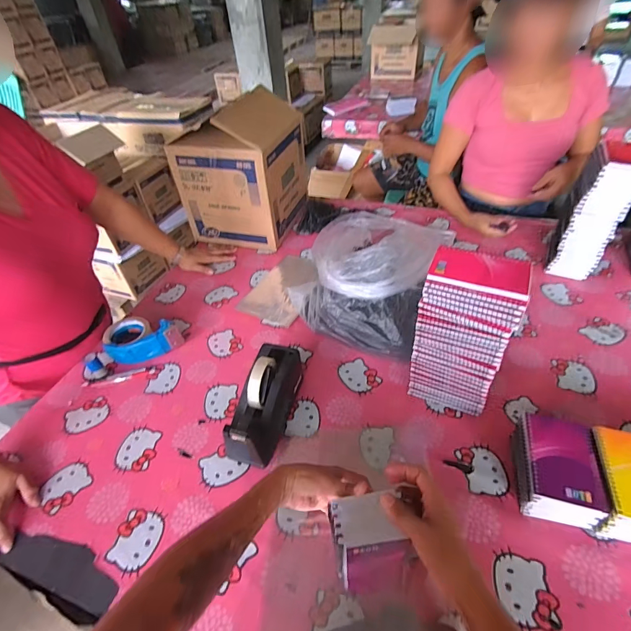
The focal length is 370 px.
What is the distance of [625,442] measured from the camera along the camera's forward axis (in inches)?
21.50

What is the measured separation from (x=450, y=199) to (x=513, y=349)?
581 millimetres

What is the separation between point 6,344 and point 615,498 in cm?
106.4

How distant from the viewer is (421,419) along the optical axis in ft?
2.217

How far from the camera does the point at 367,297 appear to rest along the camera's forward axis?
698mm

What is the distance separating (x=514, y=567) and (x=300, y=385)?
43.9 centimetres

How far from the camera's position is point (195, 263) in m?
1.066

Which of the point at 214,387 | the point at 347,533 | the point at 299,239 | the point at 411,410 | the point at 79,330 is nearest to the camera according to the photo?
the point at 347,533

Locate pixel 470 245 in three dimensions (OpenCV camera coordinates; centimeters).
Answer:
(45.3, -20.5, 106.9)

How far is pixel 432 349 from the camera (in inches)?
24.12

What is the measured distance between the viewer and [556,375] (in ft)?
2.397

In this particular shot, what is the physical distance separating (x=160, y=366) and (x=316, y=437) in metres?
0.395

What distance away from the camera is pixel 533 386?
71.2 centimetres

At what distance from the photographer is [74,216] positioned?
78.1 cm

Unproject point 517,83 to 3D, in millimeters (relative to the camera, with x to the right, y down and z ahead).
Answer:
(567, -650, 1028)

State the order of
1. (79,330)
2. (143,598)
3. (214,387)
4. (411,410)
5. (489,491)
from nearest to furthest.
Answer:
(143,598) → (489,491) → (411,410) → (214,387) → (79,330)

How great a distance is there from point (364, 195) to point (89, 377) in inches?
73.19

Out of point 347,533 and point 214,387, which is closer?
point 347,533

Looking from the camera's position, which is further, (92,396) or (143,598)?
(92,396)

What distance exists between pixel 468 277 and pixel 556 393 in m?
0.366

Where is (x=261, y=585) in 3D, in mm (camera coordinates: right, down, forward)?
(-75, 377, 512)

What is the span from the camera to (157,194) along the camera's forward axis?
234.4cm

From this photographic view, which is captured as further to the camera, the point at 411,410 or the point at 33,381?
the point at 33,381
